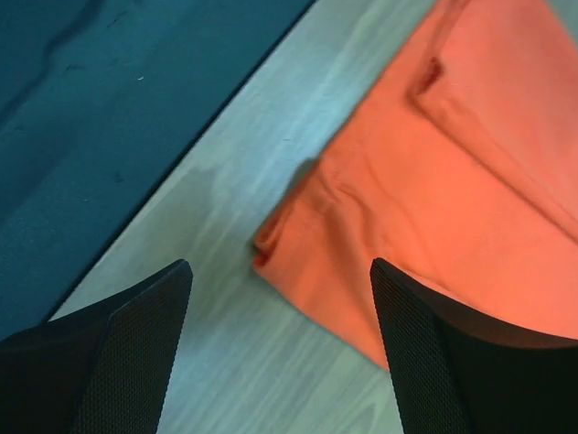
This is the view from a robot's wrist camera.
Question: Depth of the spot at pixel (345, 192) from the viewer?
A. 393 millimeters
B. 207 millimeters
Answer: B

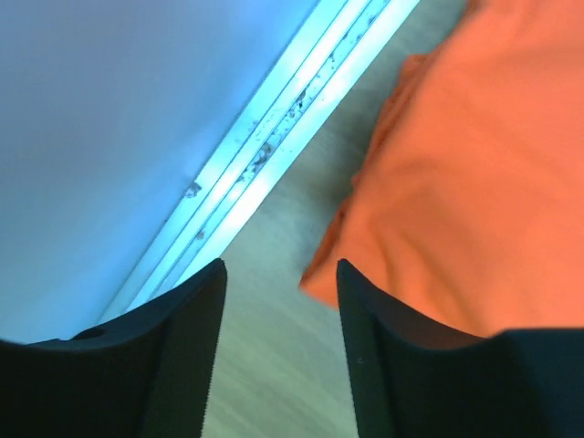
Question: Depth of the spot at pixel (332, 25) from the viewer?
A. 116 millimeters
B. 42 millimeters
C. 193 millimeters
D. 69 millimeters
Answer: C

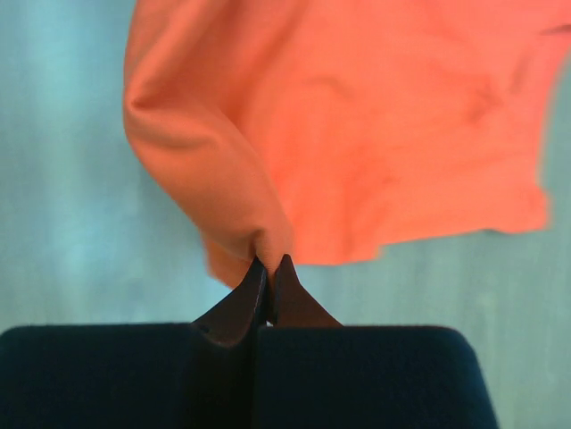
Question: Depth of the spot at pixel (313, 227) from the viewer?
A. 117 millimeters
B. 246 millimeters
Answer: B

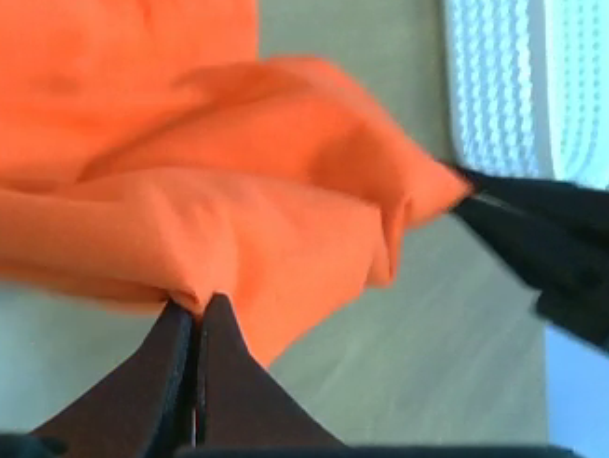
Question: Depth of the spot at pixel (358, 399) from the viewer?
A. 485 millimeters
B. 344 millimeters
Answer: A

